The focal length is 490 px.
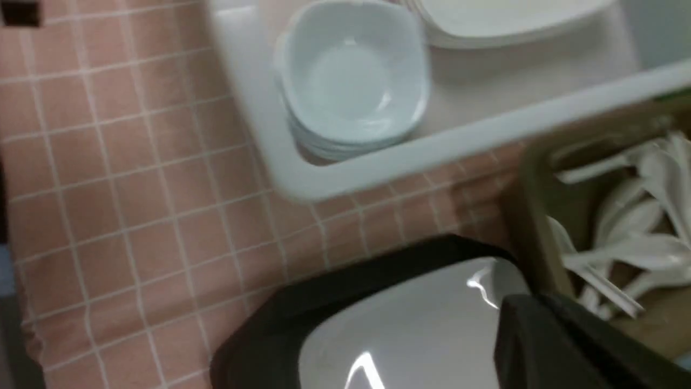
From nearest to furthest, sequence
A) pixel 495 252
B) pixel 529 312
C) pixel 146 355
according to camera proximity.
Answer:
pixel 529 312
pixel 146 355
pixel 495 252

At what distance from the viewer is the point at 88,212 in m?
0.401

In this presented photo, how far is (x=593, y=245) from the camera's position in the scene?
0.514 meters

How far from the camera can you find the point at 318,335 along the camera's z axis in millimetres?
434

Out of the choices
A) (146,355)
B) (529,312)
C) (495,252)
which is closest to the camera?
(529,312)

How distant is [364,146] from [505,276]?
0.196 metres

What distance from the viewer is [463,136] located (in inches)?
13.93

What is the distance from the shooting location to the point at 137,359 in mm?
395

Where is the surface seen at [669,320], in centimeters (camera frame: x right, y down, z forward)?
(29.7, 11.1, 46.4)

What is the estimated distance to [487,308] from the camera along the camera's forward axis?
1.586 feet

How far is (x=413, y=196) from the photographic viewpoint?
1.565 ft

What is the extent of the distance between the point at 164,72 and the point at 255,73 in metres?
0.160

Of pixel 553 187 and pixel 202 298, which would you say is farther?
pixel 553 187

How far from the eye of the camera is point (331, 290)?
0.421 m

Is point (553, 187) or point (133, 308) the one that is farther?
point (553, 187)

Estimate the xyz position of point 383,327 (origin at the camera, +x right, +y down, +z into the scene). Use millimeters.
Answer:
(25, 114, 452)

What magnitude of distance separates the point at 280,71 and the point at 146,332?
239 millimetres

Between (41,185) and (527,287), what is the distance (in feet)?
1.437

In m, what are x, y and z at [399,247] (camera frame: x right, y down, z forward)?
(0.042, 0.042, 0.466)

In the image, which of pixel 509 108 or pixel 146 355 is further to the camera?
pixel 509 108

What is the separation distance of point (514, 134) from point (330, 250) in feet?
0.619

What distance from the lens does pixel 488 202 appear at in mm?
499

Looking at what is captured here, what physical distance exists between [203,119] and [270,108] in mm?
148
